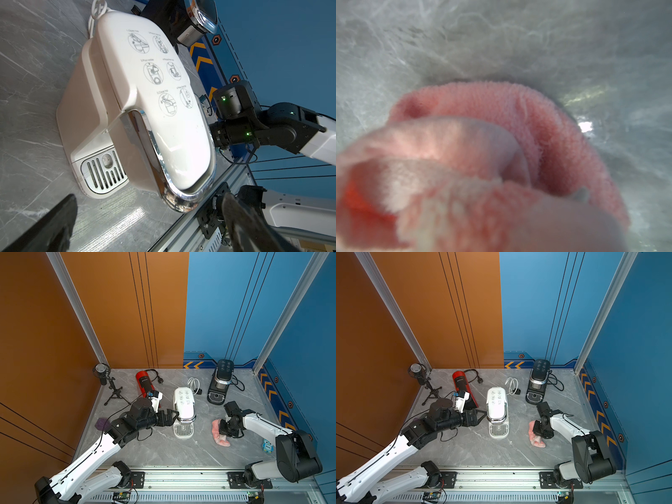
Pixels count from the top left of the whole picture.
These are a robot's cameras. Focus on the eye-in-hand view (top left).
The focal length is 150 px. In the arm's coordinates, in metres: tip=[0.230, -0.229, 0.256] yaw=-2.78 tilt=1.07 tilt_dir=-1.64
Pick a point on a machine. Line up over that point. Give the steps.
Machine: at (150, 97)
Spot straight below the gripper: (71, 197)
Gap right in the image ≈ 0.002 m
Gap up in the image ≈ 0.077 m
Image right, in the arm's axes = (cos(yaw), sin(yaw)) = (cos(-2.78), sin(-2.78)) = (-0.935, -0.354)
Image up, in the arm's axes = (-sin(yaw), cos(yaw)) = (0.354, -0.935)
Move = gap right × image right + gap up × image up = 0.002 × (-0.935, -0.354) + 0.077 × (0.354, -0.935) = (0.025, -0.073) m
Target = tip + move = (0.230, -0.229) + (0.025, -0.073) = (0.255, -0.302) m
Length of the move = √(0.025² + (-0.073)²) = 0.077 m
Lined up before the move (within 0.02 m)? 0.077 ≥ 0.02, so no
